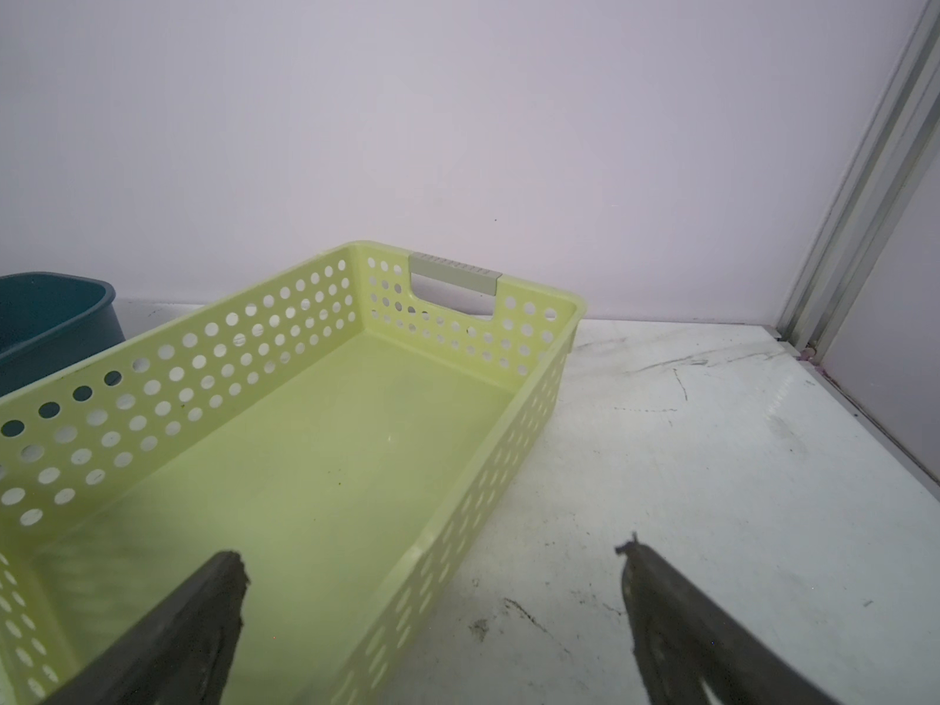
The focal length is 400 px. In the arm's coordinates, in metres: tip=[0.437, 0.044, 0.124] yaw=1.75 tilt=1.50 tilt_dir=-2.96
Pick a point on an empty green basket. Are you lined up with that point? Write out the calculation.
Empty green basket: pixel (175, 378)
Spot straight below the gripper: below the picture
Error right in the picture: about -0.161 m
Error up in the picture: about 0.154 m
Picture right, in the arm's axes = (cos(yaw), sin(yaw)) = (cos(1.75), sin(1.75)) = (-0.178, 0.984)
Picture up, in the arm's axes = (-sin(yaw), cos(yaw)) = (-0.984, -0.178)
Move = error right * picture right + error up * picture up = -0.161 * (-0.178, 0.984) + 0.154 * (-0.984, -0.178) = (-0.123, -0.186) m
New position = tip + move = (0.437, 0.044) + (-0.123, -0.186) = (0.314, -0.142) m
Distance to move = sqrt((-0.123)^2 + (-0.186)^2) = 0.223 m
Lined up (within 0.02 m)? 0.223 >= 0.02, so no
